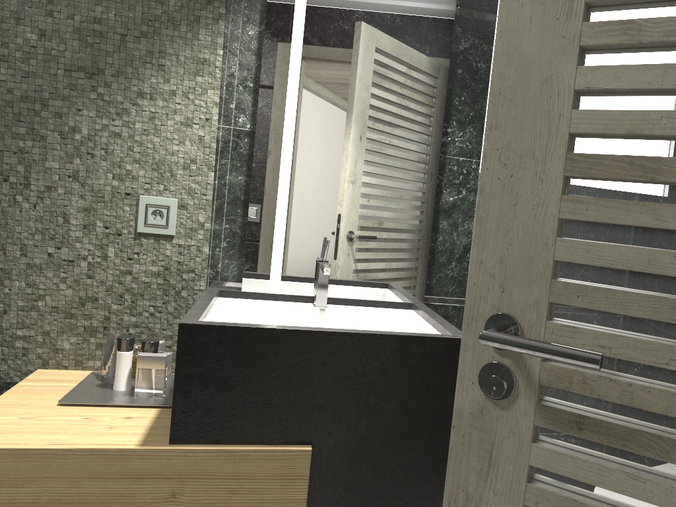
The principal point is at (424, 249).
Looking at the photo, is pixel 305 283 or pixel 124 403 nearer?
pixel 124 403

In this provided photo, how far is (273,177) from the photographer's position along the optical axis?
6.76 feet

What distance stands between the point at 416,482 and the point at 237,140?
131 centimetres

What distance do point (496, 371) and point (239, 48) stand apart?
5.33 ft

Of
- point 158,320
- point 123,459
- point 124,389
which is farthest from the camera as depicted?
point 158,320

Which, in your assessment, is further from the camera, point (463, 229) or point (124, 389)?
point (463, 229)

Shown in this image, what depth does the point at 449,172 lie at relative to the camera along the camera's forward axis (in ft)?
7.42

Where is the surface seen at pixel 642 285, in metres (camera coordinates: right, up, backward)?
(0.32, -0.05, -0.85)

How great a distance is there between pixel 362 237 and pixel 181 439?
0.93 metres

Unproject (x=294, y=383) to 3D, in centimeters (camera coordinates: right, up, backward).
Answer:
(-36, -37, -157)

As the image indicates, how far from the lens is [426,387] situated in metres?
1.66

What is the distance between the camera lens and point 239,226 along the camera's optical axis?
209cm

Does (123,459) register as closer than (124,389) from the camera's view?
Yes

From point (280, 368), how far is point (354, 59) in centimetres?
115

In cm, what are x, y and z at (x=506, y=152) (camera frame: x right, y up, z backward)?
(13, 16, -93)

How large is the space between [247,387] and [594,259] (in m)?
1.05

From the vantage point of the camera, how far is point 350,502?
1.64 m

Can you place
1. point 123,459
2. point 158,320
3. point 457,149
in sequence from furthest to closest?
point 457,149 → point 158,320 → point 123,459

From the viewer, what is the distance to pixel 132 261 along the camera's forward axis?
79.3 inches

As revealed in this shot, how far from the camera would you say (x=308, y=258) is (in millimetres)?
2113

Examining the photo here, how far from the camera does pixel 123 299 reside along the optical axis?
6.61ft

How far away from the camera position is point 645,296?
0.83 metres

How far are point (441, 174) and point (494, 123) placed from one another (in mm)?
1315
